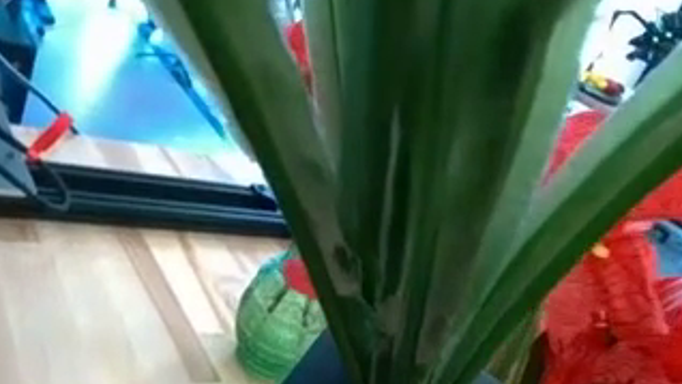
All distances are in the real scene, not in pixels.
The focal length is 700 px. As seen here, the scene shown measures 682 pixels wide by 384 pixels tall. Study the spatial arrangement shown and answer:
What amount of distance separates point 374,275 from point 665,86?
0.116 feet

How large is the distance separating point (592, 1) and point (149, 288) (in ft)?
1.73

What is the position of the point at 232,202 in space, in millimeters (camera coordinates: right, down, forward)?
(-115, 12, 736)

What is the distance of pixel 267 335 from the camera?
489 mm

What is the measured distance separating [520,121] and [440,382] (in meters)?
0.03

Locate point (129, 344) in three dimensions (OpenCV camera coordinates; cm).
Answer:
(-15.0, 10.8, 48.3)

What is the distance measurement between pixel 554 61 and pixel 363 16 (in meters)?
0.02

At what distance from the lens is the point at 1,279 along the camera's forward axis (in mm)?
491

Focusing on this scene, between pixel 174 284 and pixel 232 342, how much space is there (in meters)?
0.08

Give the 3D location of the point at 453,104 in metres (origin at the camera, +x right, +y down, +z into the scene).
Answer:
(0.011, -0.009, 0.071)

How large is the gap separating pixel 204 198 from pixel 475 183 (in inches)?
26.17

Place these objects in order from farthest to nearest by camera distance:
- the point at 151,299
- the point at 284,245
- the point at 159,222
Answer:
the point at 284,245, the point at 159,222, the point at 151,299

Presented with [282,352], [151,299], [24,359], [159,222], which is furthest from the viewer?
[159,222]

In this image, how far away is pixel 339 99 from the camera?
75 mm

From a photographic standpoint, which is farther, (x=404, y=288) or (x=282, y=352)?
(x=282, y=352)

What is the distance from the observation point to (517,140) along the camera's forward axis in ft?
0.24

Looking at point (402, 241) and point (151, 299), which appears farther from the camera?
point (151, 299)

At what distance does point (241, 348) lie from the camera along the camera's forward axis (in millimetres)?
507

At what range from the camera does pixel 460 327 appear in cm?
8.0

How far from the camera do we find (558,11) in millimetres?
67

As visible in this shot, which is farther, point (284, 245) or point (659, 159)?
point (284, 245)

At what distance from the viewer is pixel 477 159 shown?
0.07 metres

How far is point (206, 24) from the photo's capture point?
65mm
